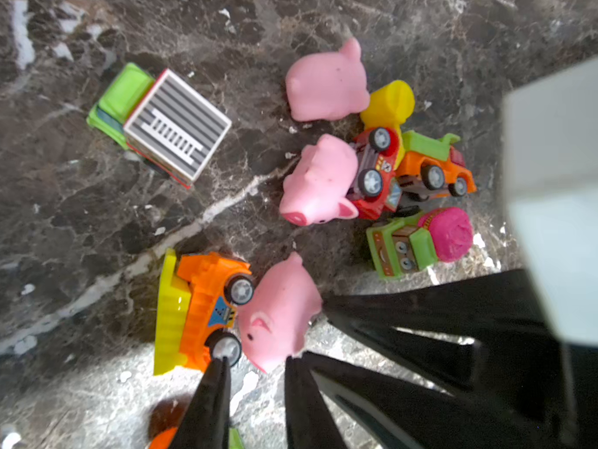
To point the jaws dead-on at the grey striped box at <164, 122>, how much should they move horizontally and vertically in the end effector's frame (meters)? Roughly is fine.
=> To line the gripper up with the grey striped box at <164, 122> in its own frame, it should move 0.03 meters left and 0.07 meters up.
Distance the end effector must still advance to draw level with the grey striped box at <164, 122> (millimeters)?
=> Roughly 41 millimeters.
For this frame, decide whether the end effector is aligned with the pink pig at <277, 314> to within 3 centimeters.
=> Yep.
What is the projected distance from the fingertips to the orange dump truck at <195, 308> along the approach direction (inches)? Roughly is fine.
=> Roughly 1 inch ahead of the tips.
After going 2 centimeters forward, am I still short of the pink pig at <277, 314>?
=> Yep.
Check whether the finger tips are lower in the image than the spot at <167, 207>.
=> Yep.
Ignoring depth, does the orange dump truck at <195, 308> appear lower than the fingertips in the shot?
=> Nope.
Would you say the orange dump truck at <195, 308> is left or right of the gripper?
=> Left, I think.
